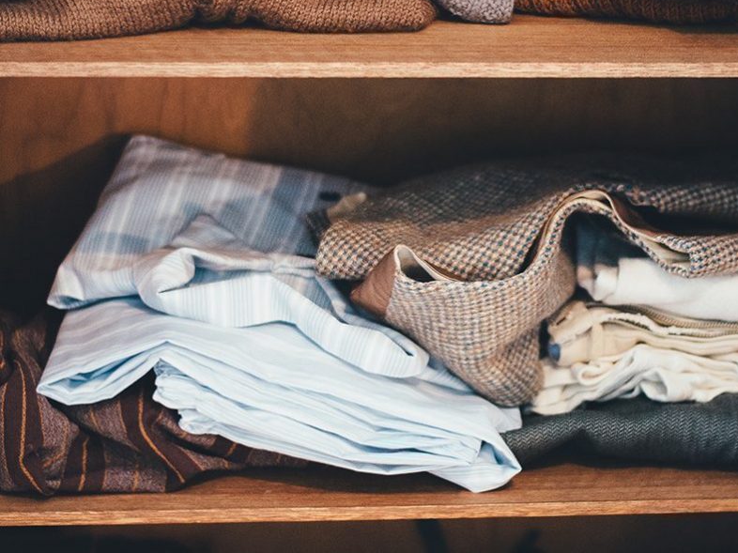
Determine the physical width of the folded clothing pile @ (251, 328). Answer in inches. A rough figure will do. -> 14 in
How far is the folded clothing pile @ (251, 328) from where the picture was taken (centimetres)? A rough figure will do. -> 131 cm
